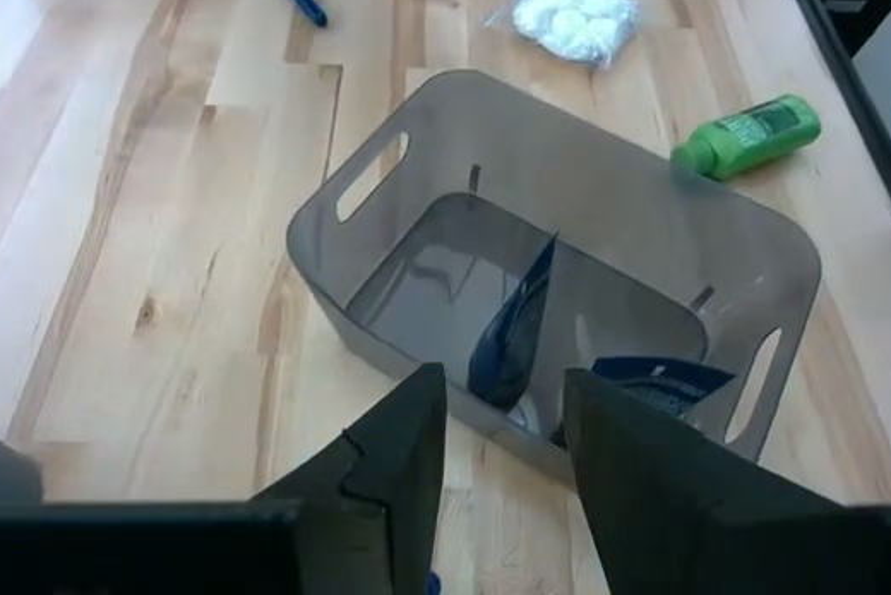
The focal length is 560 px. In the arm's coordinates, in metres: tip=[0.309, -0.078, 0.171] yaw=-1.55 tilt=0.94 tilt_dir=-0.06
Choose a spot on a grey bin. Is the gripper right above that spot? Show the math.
Grey bin: pixel (657, 235)
Where the gripper would land: (444, 538)
Gap right in the image: about 0.105 m
Gap up in the image: about 0.137 m
Image right, in the arm's axes = (cos(yaw), sin(yaw)) = (cos(-1.55), sin(-1.55)) = (0.021, -1.000)
Image up, in the arm's axes = (-sin(yaw), cos(yaw)) = (1.000, 0.021)
Move = gap right * image right + gap up * image up = 0.105 * (0.021, -1.000) + 0.137 * (1.000, 0.021) = (0.139, -0.102) m
New position = tip + move = (0.309, -0.078) + (0.139, -0.102) = (0.448, -0.180) m
Length of the move = sqrt(0.139^2 + (-0.102)^2) = 0.172 m
Lined up (within 0.02 m)? 0.172 >= 0.02, so no
